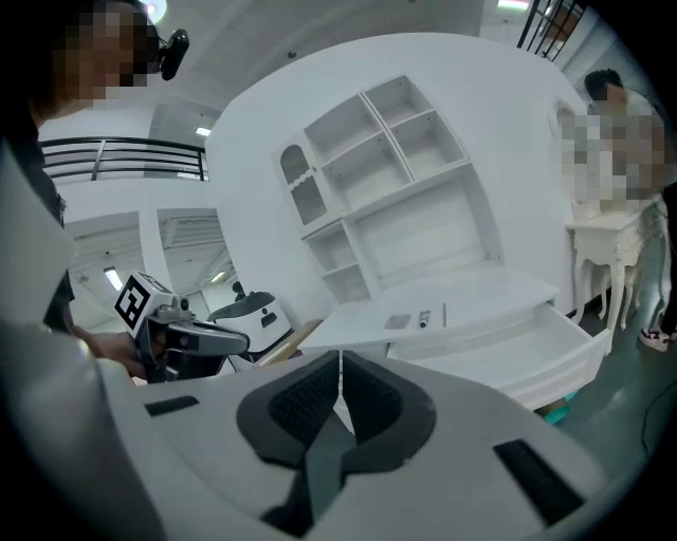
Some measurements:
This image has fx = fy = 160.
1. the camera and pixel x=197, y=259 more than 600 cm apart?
no
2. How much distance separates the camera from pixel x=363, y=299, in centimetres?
about 101.4 cm
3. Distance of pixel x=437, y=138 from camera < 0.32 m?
no
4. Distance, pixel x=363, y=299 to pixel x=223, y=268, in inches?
about 209.7 in
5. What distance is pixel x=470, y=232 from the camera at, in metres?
about 0.771 m
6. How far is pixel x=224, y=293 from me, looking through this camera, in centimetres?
about 500.5 cm
